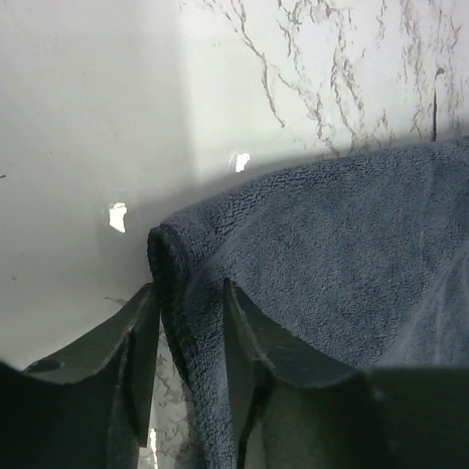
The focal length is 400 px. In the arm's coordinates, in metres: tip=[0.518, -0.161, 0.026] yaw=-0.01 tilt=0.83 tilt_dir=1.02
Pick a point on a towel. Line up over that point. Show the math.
Towel: at (374, 253)
Going straight down, the gripper lands at: (189, 291)
Error right in the image ≈ 0.110 m
Error up in the image ≈ 0.001 m
Image right, in the arm's axes = (cos(yaw), sin(yaw)) = (cos(-0.01), sin(-0.01)) = (1.000, -0.010)
Image up, in the arm's axes = (-sin(yaw), cos(yaw)) = (0.010, 1.000)
Move = error right × image right + error up × image up = 0.110 × (1.000, -0.010) + 0.001 × (0.010, 1.000) = (0.110, 0.000) m
Goal = tip + move = (0.518, -0.161) + (0.110, 0.000) = (0.628, -0.161) m
Length of the move = √(0.110² + 0.000²) = 0.110 m
Lined up before moving (within 0.02 m)? 0.110 ≥ 0.02, so no
